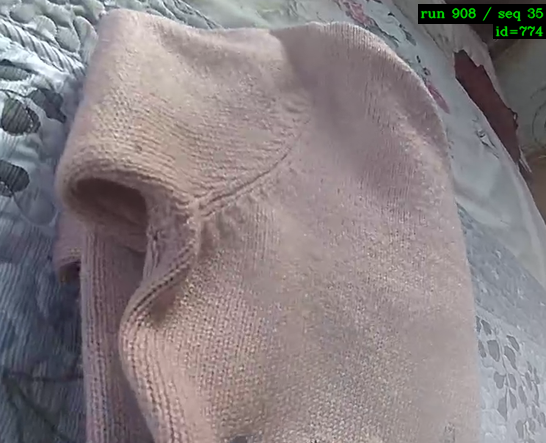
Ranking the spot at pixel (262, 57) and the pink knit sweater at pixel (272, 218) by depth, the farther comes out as the spot at pixel (262, 57).
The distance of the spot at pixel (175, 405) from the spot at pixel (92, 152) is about 7.7 cm.
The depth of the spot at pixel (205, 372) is 12.4 cm.
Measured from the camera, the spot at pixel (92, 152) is 12.6 cm away.
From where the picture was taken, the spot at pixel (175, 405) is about 10.2 cm away.
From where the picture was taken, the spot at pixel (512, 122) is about 130.3 cm away.
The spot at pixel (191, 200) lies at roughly 14.5 cm from the camera.
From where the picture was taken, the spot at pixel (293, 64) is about 24.7 cm away.
